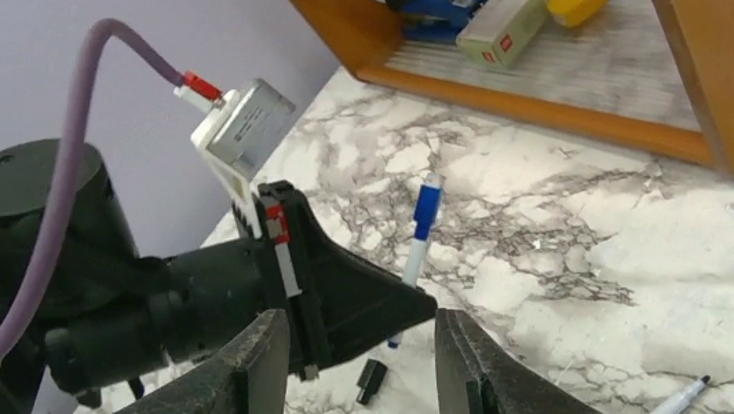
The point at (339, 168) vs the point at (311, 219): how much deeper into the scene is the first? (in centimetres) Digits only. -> 36.3
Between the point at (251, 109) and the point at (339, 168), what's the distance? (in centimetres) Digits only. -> 38.7
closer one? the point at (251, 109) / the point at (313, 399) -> point at (251, 109)
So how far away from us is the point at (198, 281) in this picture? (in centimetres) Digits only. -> 30.6
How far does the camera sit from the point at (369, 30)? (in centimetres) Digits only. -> 73.3
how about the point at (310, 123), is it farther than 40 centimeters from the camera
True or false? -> True
